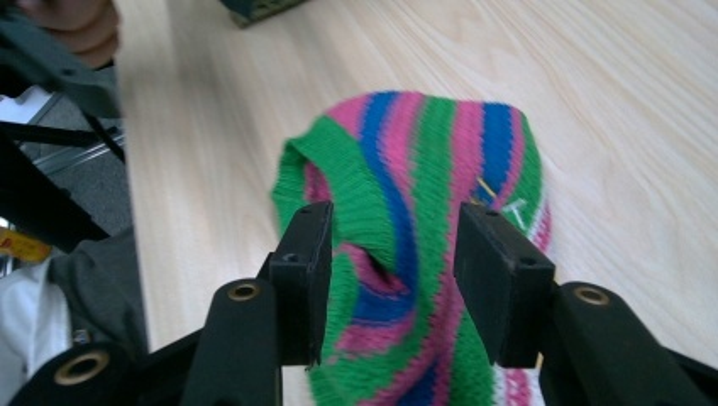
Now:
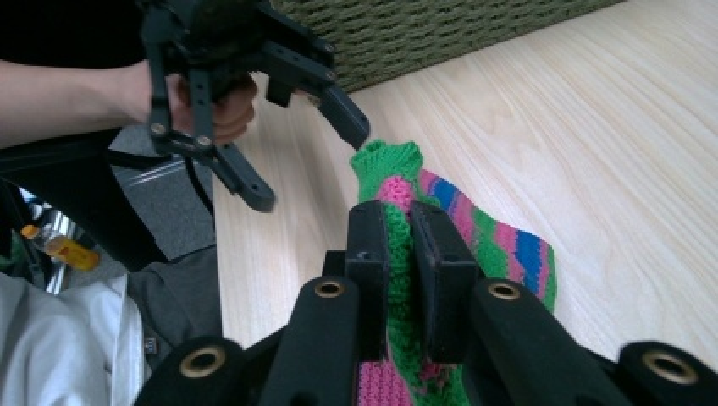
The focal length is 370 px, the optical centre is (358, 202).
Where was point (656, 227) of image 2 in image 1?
[660, 128]
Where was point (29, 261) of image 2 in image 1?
out of view
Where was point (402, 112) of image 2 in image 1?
[348, 27]
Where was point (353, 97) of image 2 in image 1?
[288, 15]
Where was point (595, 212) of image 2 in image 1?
[586, 118]
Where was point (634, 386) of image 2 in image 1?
on the gripper
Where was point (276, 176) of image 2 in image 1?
[201, 119]
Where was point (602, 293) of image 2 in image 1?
[602, 213]
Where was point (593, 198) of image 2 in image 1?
[583, 103]
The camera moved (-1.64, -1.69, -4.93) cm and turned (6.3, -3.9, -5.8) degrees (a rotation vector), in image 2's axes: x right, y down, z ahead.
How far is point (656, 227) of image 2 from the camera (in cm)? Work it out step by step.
Match in image 1: (660, 128)
Lens distortion: small
Without the rotation = (660, 128) rotated by (-6.3, 3.9, 5.8) degrees = (705, 200)
Parallax in x = 705 - 656 = 49 px
Pixels from centre = 705 - 358 = 347 px
Depth = (focal length * move right - pixels from centre * move ahead) / parallax = (370 * (-1.64) - 347 * (-4.93)) / 49 = (-606.8 - (-1710.71)) / 49 = 1103.91 / 49 = 22.5 cm
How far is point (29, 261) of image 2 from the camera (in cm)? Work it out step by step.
Match in image 1: out of view, so can't triangulate
Depth by eye ~ 107.6 cm
